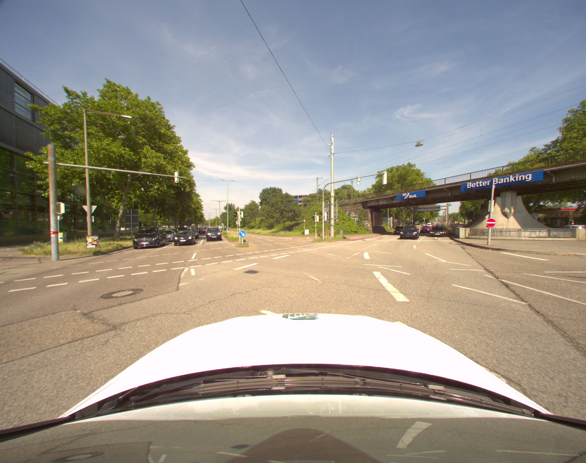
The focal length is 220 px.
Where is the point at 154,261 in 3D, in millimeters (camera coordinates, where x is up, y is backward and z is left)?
(-1609, -11396, 7431)

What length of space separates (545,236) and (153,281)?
3145 cm

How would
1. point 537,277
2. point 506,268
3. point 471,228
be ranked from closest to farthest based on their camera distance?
1. point 537,277
2. point 506,268
3. point 471,228

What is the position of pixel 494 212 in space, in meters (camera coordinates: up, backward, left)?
(1.78, -22.80, -20.56)

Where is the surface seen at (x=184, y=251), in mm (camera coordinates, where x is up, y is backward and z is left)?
(-1551, -15788, 8106)

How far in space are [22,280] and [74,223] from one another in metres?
56.5

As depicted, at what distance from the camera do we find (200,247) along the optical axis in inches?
737

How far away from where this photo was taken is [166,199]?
33.1 m

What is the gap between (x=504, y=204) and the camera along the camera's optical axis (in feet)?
73.1

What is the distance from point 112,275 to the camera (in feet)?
26.1

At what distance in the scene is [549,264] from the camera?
27.3ft

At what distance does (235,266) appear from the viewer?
911 cm

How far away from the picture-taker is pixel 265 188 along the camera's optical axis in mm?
77377

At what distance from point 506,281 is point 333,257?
6.49 m

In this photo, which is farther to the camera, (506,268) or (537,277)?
(506,268)

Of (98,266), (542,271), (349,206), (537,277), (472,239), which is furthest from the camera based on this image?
(349,206)

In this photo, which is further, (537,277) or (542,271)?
(542,271)

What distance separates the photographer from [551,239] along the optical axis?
59.4 feet

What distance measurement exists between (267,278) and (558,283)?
7.78 m

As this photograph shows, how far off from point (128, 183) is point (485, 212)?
4118 centimetres

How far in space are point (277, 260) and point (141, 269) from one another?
18.6 feet

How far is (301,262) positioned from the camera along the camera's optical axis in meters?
9.74

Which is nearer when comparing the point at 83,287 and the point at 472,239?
the point at 83,287
